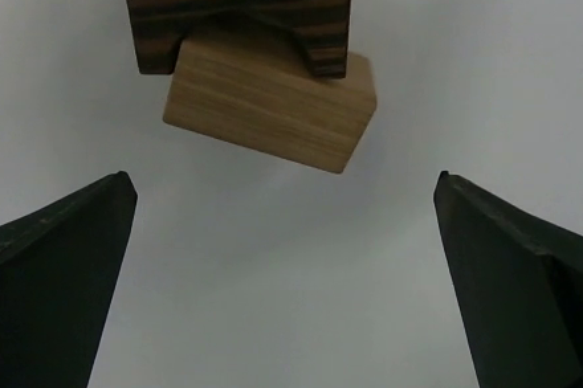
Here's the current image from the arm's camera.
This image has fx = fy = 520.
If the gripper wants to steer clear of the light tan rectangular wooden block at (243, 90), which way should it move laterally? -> right
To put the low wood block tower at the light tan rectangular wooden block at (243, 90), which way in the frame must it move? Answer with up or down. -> down
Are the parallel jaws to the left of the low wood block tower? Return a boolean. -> false
